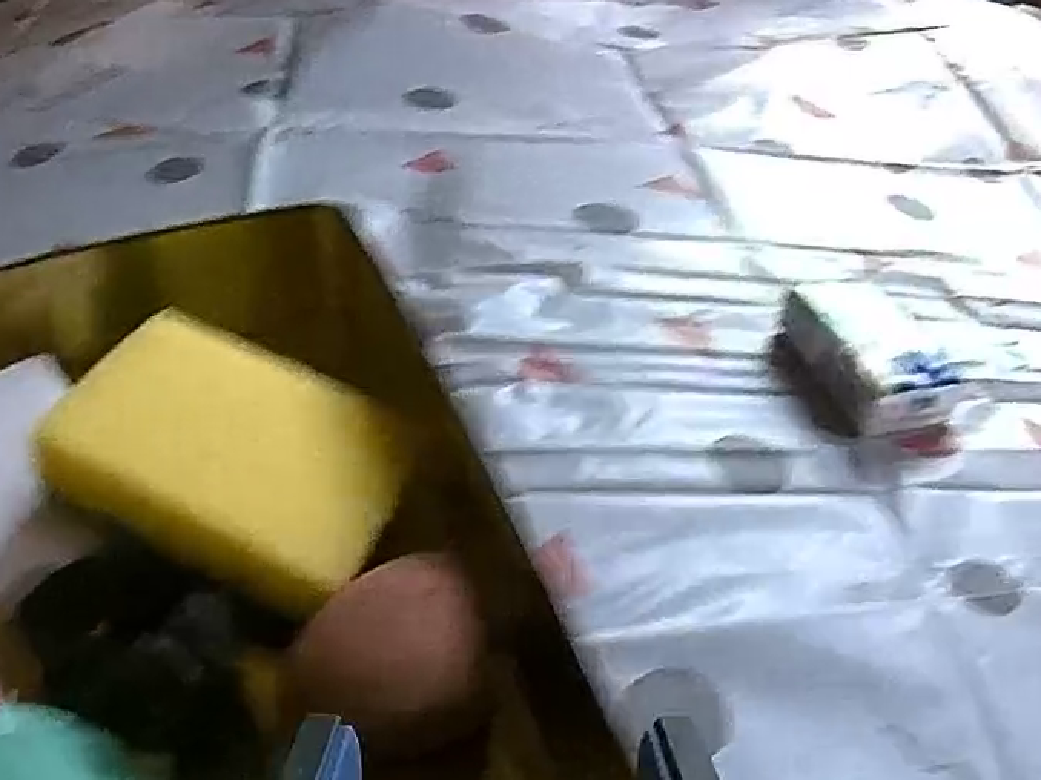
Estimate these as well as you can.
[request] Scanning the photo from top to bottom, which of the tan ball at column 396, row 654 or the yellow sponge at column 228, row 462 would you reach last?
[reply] the tan ball
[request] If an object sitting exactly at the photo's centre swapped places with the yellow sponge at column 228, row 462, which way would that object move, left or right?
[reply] left
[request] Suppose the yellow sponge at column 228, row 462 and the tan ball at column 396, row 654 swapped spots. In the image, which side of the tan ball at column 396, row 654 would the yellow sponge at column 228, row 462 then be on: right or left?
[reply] right
